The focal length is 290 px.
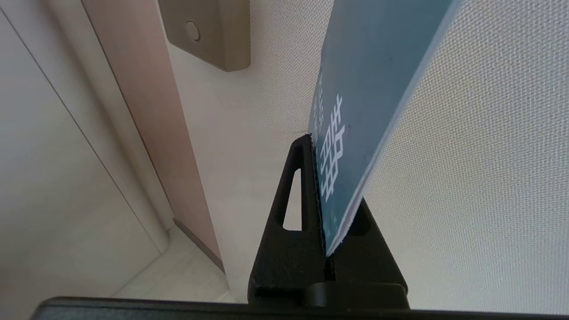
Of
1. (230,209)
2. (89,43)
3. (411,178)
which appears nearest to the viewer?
(411,178)

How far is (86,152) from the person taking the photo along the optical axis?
0.576m

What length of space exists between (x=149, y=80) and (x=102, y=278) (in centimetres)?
64.3

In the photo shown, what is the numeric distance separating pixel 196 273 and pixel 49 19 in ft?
2.513

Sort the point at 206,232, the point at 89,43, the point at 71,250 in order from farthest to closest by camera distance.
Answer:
the point at 206,232
the point at 71,250
the point at 89,43

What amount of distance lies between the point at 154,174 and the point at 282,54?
0.773m

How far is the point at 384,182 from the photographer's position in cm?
17.8

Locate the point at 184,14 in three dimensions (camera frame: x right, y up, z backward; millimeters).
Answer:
(-67, 97, -187)

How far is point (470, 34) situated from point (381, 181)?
0.316 feet

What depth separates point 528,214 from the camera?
0.426 ft

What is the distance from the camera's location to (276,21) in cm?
15.7

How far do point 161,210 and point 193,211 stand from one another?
7.97 inches

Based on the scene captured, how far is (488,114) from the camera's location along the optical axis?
0.115 metres

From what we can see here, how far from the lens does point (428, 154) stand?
145 millimetres

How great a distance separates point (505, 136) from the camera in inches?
4.56

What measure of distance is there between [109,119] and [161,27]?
0.338 meters

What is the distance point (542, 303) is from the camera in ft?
0.513

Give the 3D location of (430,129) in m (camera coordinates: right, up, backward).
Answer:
(0.069, 0.016, -0.136)

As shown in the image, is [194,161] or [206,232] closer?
[194,161]

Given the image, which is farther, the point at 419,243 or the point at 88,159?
the point at 88,159

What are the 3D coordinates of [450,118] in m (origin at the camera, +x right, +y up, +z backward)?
(0.073, 0.020, -0.126)

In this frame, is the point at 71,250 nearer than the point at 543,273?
No

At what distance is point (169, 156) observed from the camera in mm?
649
